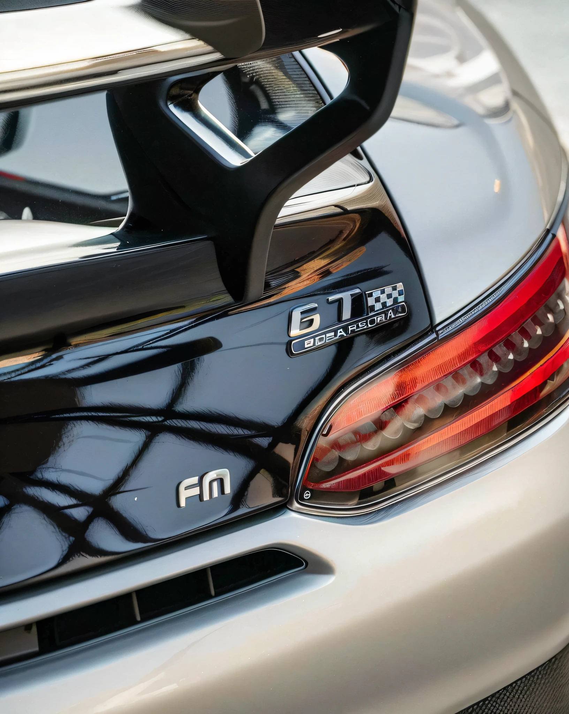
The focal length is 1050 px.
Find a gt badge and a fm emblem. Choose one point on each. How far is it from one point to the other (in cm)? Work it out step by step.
Gt badge: pixel (348, 324), depth ~ 120.2 cm
Fm emblem: pixel (204, 486), depth ~ 117.5 cm
Difference in the image plane ~ 24.5 cm
Depth difference = 120.2 - 117.5 = 2.7 cm
Total distance = sqrt(difference in the image plane**2 + depth difference**2) = sqrt(24.5**2 + 2.7**2) = 24.6 cm
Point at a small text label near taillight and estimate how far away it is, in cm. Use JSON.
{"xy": [346, 330], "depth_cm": 120.2}
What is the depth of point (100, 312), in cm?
114.0
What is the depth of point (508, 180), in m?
1.329
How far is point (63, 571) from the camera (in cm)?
114.4
